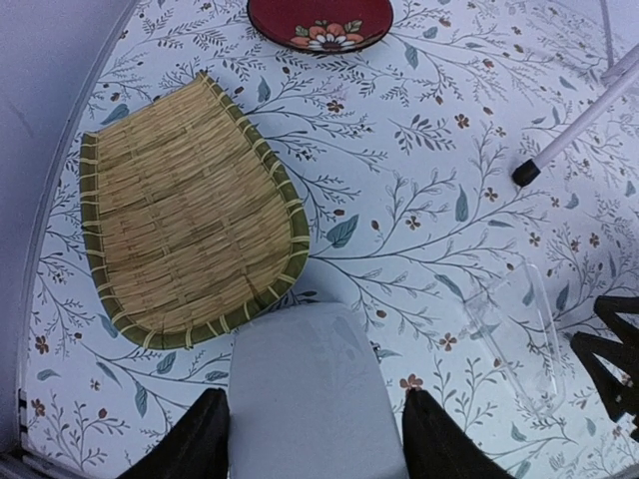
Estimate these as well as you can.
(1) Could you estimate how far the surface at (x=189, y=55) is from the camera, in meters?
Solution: ~0.308 meters
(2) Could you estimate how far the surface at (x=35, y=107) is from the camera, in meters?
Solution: ~0.269 meters
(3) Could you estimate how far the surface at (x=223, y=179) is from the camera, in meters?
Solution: ~0.262 meters
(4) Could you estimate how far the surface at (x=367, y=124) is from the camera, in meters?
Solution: ~0.297 meters
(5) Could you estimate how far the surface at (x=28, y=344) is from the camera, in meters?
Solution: ~0.231 meters
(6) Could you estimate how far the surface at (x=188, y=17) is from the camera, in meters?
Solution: ~0.323 meters
